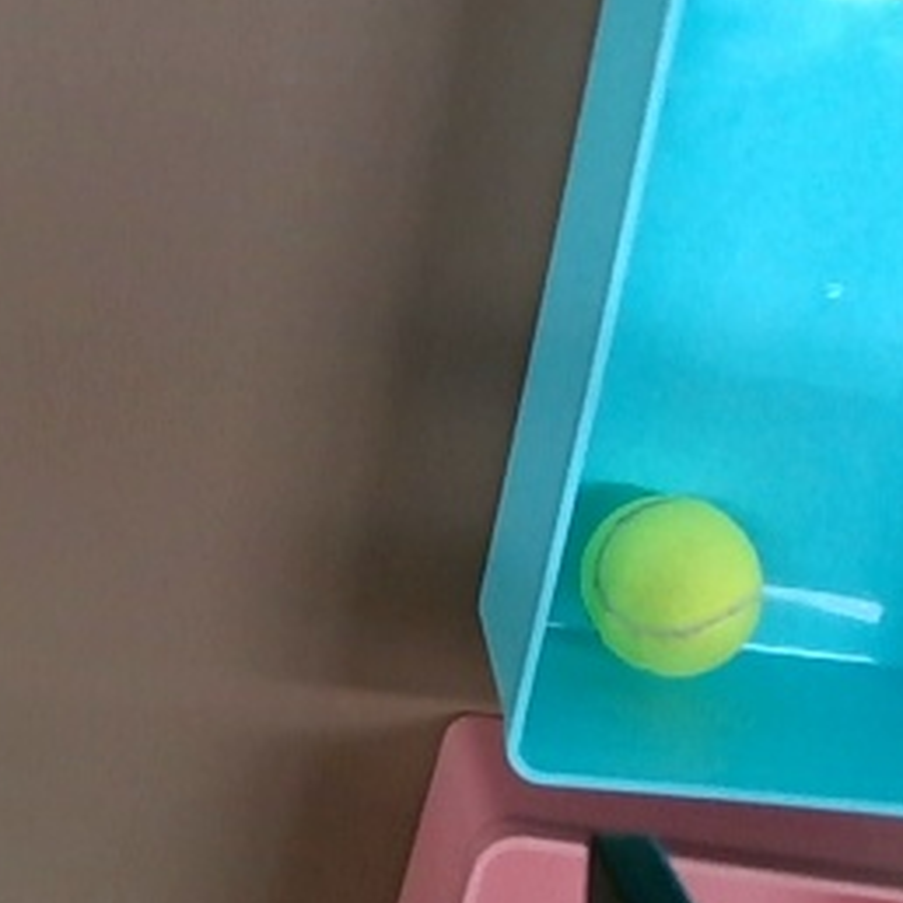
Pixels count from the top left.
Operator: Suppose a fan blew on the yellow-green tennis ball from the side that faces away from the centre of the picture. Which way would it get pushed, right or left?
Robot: Left
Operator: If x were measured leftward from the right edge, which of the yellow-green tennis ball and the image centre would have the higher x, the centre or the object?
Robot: The centre
